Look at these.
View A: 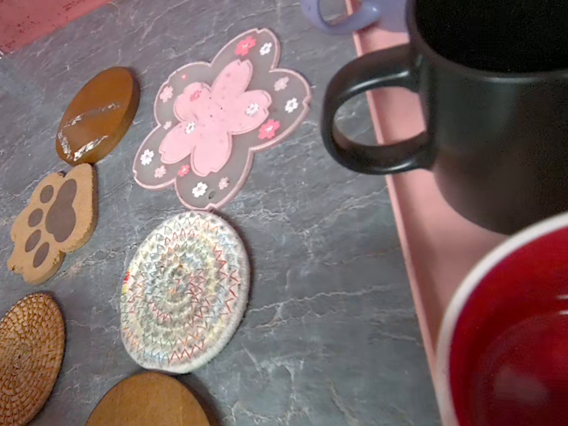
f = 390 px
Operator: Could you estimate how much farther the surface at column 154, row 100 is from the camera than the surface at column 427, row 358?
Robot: 175 mm
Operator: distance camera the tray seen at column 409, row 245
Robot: 207 mm
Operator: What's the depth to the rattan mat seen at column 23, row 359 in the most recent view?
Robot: 282 mm
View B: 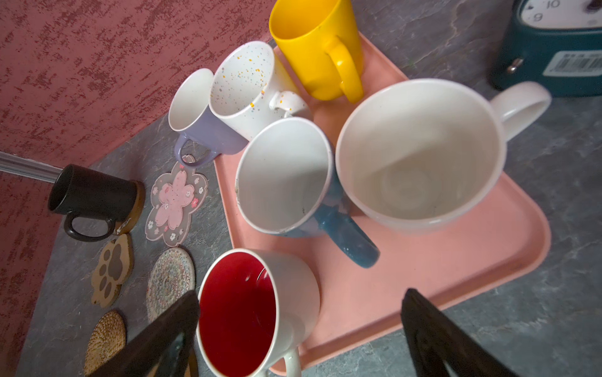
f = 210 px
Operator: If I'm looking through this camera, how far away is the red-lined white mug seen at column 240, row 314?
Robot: 210 mm
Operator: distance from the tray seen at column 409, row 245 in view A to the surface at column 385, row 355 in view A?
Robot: 50 mm
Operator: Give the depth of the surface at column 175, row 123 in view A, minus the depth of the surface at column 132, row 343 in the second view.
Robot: 268 mm
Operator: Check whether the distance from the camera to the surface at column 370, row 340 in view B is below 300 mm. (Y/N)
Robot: Y
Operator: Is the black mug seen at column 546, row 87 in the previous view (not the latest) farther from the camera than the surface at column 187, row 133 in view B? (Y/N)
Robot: N
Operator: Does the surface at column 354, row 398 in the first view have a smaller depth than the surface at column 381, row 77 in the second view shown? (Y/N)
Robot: Y
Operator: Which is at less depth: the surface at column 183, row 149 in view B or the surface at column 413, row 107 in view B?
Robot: the surface at column 413, row 107 in view B
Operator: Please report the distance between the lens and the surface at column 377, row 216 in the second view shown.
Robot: 112 mm
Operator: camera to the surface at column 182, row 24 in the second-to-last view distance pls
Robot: 400 mm
